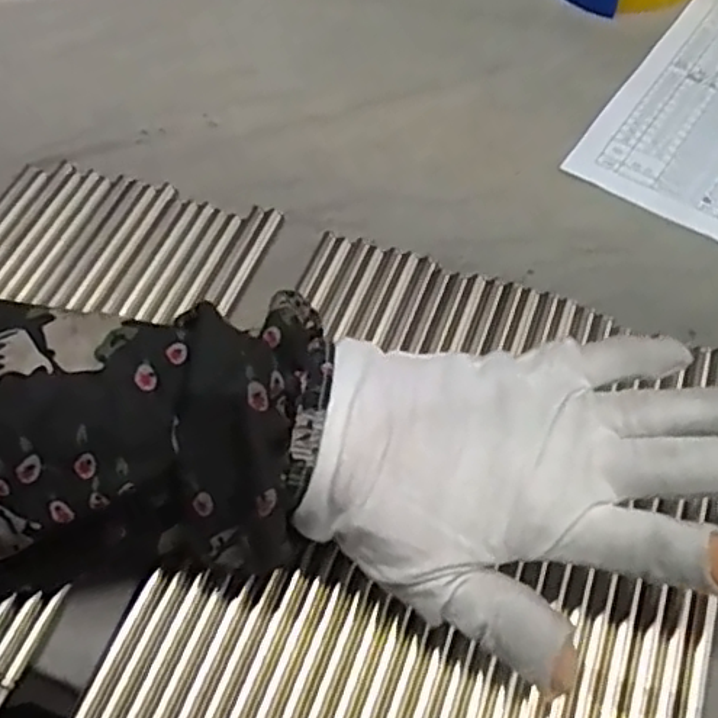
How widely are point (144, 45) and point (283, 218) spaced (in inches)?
6.51

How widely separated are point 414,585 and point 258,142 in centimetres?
25.6

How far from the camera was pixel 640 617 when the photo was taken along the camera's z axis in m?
0.278

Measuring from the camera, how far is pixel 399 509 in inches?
9.87

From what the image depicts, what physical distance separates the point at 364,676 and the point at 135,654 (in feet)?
0.259

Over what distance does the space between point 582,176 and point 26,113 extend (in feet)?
0.994

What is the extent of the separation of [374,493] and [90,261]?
207mm

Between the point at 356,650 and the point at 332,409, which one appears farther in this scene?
the point at 356,650

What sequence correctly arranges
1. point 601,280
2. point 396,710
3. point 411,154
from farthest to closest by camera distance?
point 411,154 → point 601,280 → point 396,710

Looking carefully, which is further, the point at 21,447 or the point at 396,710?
the point at 396,710

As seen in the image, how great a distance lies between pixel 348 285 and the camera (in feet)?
1.186

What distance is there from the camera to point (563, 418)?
10.55 inches

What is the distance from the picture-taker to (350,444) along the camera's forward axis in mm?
253

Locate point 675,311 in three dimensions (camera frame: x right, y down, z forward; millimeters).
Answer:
(136, -21, 346)

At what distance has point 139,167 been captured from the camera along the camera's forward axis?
0.415 metres

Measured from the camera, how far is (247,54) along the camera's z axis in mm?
455

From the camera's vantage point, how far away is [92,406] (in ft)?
0.809

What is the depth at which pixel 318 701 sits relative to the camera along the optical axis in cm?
27.4

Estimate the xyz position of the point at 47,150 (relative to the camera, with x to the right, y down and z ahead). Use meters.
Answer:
(-0.163, -0.110, 0.428)

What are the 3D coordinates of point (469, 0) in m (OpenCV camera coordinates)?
(0.064, -0.209, 0.466)

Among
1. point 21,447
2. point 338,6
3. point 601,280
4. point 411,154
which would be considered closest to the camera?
point 21,447

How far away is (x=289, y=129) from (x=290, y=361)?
0.678ft

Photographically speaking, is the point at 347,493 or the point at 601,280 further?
the point at 601,280
